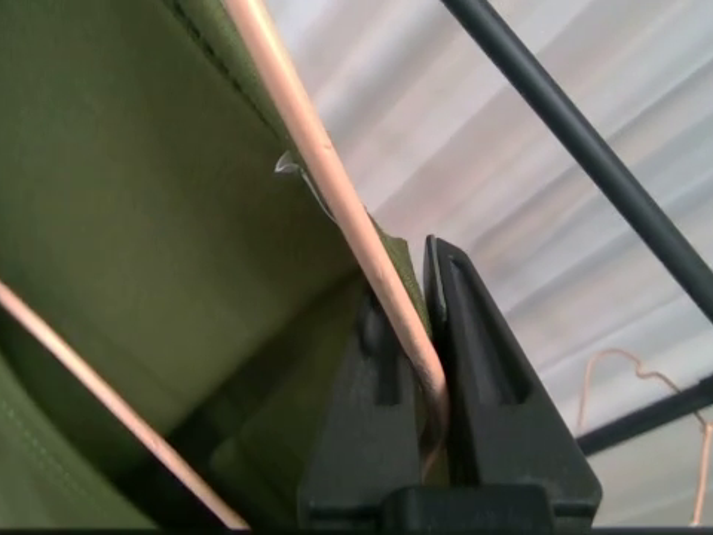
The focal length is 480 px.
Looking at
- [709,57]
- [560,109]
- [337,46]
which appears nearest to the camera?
[560,109]

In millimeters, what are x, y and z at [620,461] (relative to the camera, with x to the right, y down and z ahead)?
(659, 485, 1163)

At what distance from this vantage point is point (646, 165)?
2.947 feet

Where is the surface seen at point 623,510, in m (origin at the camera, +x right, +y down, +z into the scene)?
(0.700, 0.638, 1.219)

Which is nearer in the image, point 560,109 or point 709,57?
point 560,109

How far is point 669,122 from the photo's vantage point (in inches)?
33.70

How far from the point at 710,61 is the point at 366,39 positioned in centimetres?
63.7

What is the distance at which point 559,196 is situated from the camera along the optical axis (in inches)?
38.47

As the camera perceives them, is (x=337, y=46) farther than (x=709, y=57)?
Yes

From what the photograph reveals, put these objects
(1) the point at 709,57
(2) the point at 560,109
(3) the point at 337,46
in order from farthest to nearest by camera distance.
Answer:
(3) the point at 337,46
(1) the point at 709,57
(2) the point at 560,109

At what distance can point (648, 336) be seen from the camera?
1030 mm

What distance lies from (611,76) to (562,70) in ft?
0.29

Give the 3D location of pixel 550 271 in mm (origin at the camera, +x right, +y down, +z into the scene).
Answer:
(431, 8, 1050)

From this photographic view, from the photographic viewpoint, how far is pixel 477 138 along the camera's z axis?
99.3cm

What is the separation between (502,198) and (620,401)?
571 millimetres

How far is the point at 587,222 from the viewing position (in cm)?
97.7

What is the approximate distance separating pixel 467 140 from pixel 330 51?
0.35 meters

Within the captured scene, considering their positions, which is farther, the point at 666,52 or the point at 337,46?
the point at 337,46

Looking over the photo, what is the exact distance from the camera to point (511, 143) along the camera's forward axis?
38.24 inches

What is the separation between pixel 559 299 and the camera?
106.9 centimetres

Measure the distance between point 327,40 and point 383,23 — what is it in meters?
0.13

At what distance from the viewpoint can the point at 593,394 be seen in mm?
1139

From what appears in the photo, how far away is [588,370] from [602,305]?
0.535 feet
